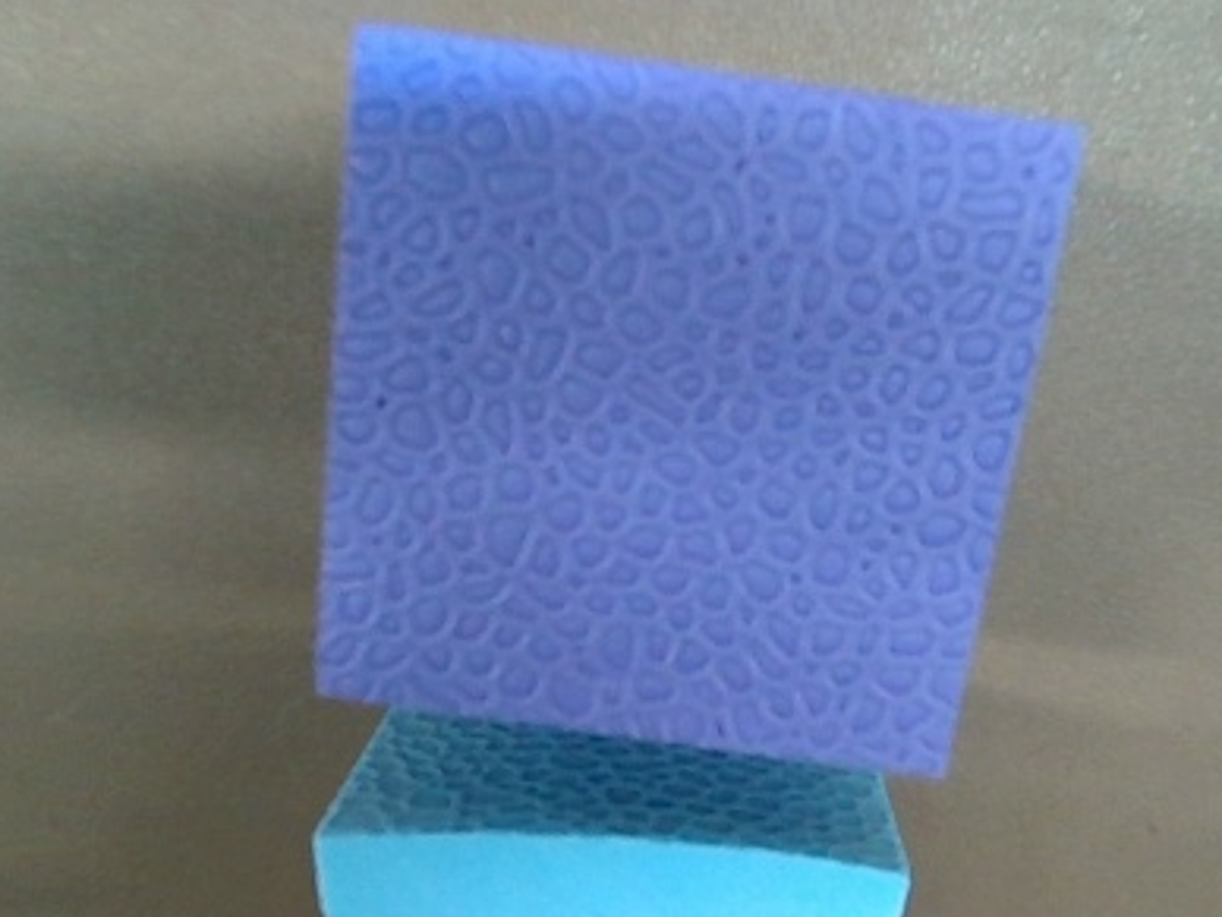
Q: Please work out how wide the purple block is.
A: 5.7 cm
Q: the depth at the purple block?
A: 10.0 cm
